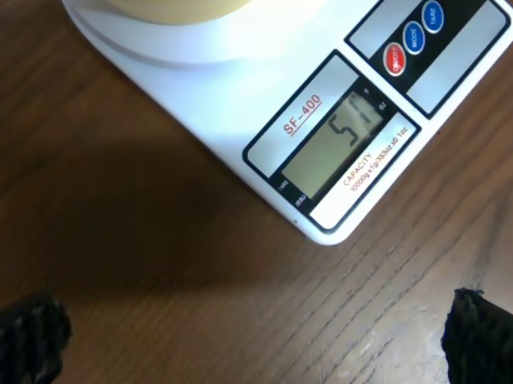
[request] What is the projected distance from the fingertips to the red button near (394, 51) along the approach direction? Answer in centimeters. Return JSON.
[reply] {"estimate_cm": 12.4}
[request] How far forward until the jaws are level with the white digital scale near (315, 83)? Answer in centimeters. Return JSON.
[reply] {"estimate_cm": 11.2}
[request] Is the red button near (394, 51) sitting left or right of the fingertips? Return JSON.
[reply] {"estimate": "right"}
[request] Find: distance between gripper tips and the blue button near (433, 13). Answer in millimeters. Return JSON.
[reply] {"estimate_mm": 169}
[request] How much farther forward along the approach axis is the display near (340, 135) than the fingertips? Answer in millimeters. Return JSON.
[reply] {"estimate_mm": 100}
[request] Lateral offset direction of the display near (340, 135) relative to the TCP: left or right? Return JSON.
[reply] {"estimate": "right"}
